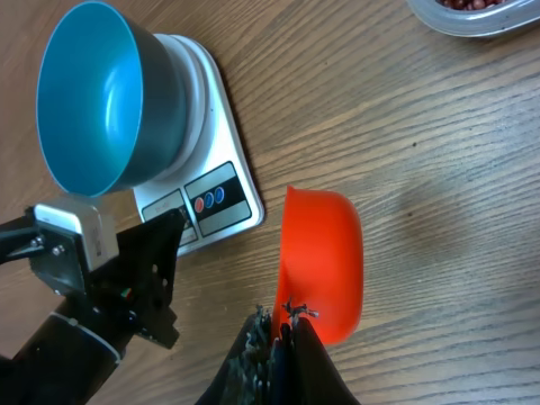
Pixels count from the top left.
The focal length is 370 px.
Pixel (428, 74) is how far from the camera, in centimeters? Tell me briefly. 25.3 cm from the camera.
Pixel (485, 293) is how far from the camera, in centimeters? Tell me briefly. 23.7 cm from the camera.
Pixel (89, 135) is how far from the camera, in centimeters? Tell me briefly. 39.2 cm from the camera.
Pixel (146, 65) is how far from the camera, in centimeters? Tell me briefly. 27.9 cm from the camera.
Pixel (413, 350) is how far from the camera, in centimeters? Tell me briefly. 26.5 cm from the camera.
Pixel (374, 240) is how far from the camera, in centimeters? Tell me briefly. 28.1 cm from the camera.
